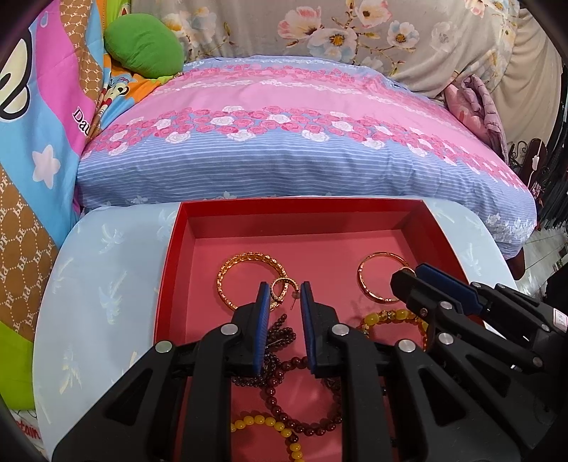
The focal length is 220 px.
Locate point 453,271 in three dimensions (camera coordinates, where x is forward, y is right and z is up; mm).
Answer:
(153, 155, -37)

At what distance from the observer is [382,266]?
19.9 cm

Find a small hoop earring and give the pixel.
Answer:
[280, 290]

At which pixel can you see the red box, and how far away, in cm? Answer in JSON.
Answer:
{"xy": [170, 249], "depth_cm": 14.0}

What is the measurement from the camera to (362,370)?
5.5cm

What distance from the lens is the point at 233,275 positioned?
0.182m

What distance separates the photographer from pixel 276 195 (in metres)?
0.296

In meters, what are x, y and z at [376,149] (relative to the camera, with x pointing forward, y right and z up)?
(0.286, 0.135, 0.120)

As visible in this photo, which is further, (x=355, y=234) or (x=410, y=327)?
(x=355, y=234)

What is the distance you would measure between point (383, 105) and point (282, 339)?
23.37 inches

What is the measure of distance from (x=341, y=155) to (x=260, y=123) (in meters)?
0.131

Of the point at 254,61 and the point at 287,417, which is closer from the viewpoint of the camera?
the point at 287,417

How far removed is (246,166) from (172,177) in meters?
0.100

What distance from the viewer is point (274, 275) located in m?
0.186

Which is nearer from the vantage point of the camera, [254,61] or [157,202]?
[157,202]

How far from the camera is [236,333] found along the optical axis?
75 millimetres

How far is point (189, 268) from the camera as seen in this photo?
0.586 ft

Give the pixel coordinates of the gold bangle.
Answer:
[249,281]

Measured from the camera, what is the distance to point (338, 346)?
0.071m

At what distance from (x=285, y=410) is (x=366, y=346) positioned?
10.3cm
